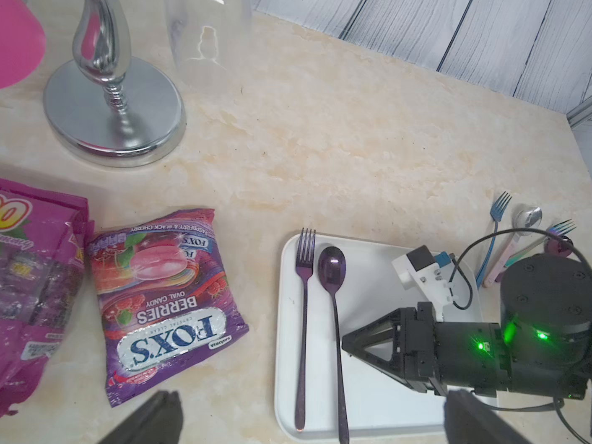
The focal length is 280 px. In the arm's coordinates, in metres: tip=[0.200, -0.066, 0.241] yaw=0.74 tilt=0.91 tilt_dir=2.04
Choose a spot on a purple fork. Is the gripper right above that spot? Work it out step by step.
Purple fork: pixel (305, 303)
Where the gripper would land: (232, 373)
Error right in the picture ≈ 0.078 m
Error up in the picture ≈ 0.069 m
Picture right, in the arm's axes = (cos(yaw), sin(yaw)) = (cos(0.74), sin(0.74)) = (0.738, 0.674)
Picture up, in the arm's axes = (-sin(yaw), cos(yaw)) = (-0.674, 0.738)
Move = error right · picture right + error up · picture up = 0.078 · (0.738, 0.674) + 0.069 · (-0.674, 0.738) = (0.011, 0.103) m
New position = tip + move = (0.200, -0.066) + (0.011, 0.103) = (0.211, 0.037) m
Length of the move = √(0.011² + 0.103²) = 0.104 m
Lined up (within 0.02 m)? 0.104 ≥ 0.02, so no
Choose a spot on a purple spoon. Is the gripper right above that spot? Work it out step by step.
Purple spoon: pixel (332, 263)
Where the gripper would land: (232, 373)
Error right in the picture ≈ 0.109 m
Error up in the picture ≈ 0.115 m
Picture right, in the arm's axes = (cos(yaw), sin(yaw)) = (cos(0.74), sin(0.74)) = (0.738, 0.674)
Picture up, in the arm's axes = (-sin(yaw), cos(yaw)) = (-0.674, 0.738)
Move = error right · picture right + error up · picture up = 0.109 · (0.738, 0.674) + 0.115 · (-0.674, 0.738) = (0.003, 0.158) m
New position = tip + move = (0.200, -0.066) + (0.003, 0.158) = (0.203, 0.092) m
Length of the move = √(0.003² + 0.158²) = 0.158 m
Lined up (within 0.02 m)? 0.158 ≥ 0.02, so no
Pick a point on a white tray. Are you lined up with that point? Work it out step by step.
White tray: pixel (370, 398)
Where the gripper would land: (232, 373)
Error right in the picture ≈ 0.160 m
Error up in the picture ≈ -0.028 m
Picture right, in the arm's axes = (cos(yaw), sin(yaw)) = (cos(0.74), sin(0.74)) = (0.738, 0.674)
Picture up, in the arm's axes = (-sin(yaw), cos(yaw)) = (-0.674, 0.738)
Move = error right · picture right + error up · picture up = 0.160 · (0.738, 0.674) + (-0.028) · (-0.674, 0.738) = (0.137, 0.087) m
New position = tip + move = (0.200, -0.066) + (0.137, 0.087) = (0.337, 0.021) m
Length of the move = √(0.137² + 0.087²) = 0.162 m
Lined up (within 0.02 m)? 0.162 ≥ 0.02, so no
